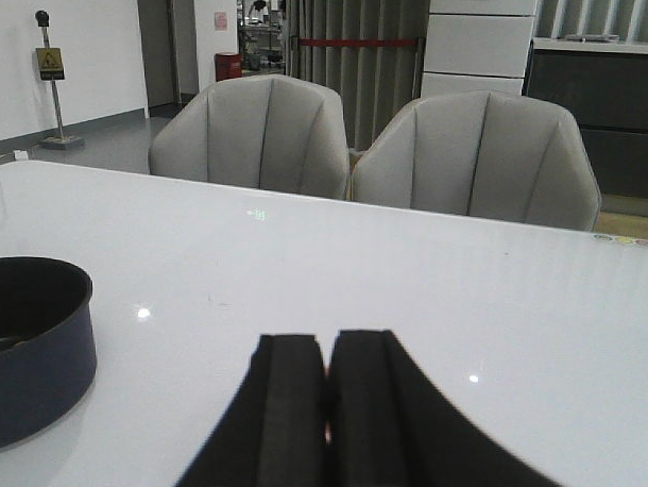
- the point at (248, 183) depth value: 128.6 cm
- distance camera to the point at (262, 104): 126.0 cm
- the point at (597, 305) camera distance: 62.3 cm
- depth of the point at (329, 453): 8.9 cm
